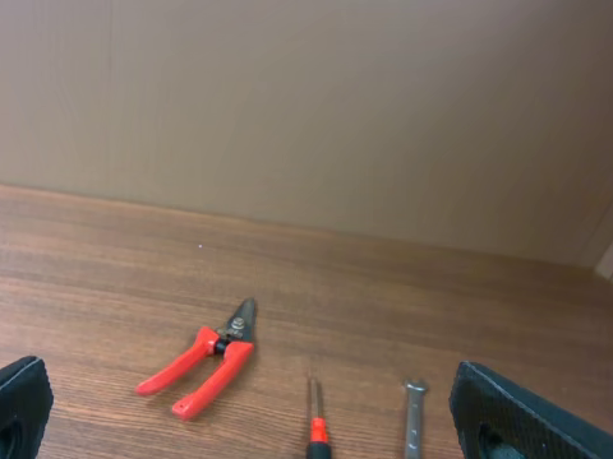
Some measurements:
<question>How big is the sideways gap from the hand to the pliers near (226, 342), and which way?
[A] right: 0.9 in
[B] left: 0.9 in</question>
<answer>B</answer>
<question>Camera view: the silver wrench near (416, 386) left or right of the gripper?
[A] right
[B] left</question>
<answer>A</answer>
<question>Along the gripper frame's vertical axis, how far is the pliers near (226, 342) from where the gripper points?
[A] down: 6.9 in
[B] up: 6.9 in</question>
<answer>A</answer>
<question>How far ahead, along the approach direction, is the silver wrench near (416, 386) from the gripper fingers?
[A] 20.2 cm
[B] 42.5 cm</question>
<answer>A</answer>
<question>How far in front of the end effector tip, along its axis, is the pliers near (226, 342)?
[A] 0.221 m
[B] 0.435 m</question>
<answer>A</answer>
